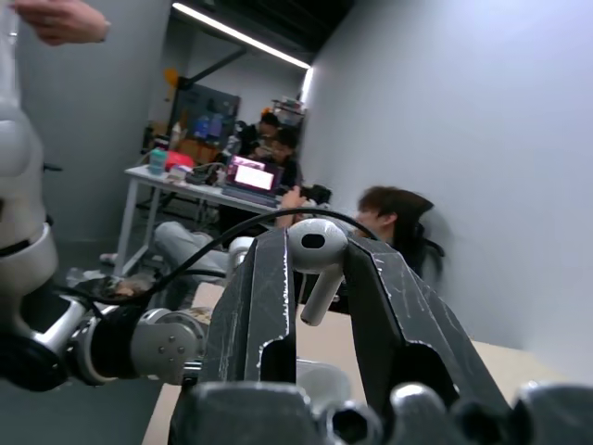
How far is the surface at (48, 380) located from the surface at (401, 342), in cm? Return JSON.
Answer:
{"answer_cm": 34.6}
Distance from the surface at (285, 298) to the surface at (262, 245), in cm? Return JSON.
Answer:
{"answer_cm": 2.1}
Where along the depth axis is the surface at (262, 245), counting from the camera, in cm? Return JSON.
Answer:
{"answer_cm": 8.4}
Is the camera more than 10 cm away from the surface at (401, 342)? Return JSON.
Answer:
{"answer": false}
